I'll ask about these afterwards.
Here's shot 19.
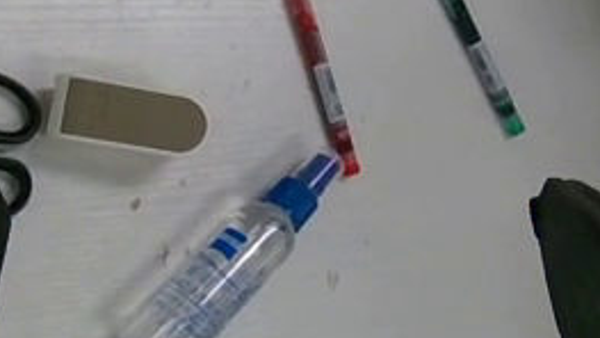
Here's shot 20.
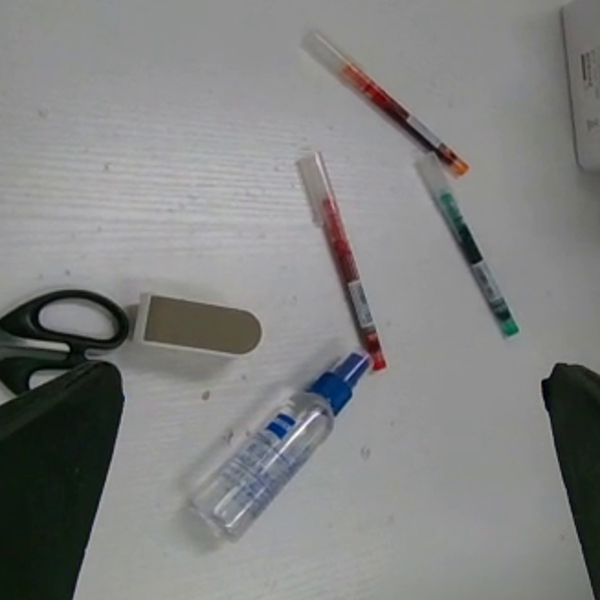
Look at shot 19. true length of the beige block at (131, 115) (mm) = 65
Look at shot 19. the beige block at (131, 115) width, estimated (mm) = 26
